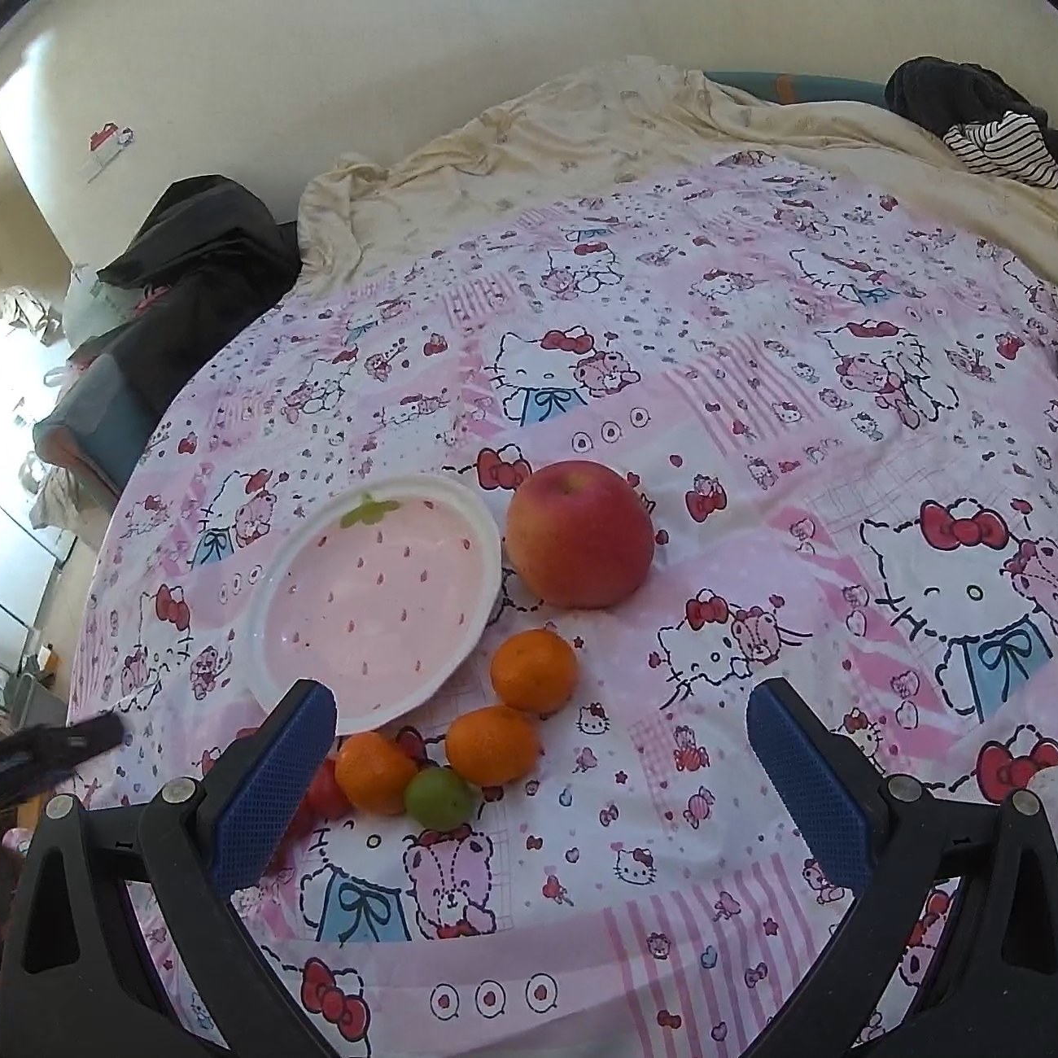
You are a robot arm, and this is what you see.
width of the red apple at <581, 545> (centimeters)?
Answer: Roughly 8.0 cm
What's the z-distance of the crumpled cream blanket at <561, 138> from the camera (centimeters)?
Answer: Roughly 98.9 cm
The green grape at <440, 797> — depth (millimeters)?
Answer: Roughly 206 mm
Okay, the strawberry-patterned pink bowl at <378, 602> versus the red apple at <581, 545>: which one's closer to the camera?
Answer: The red apple
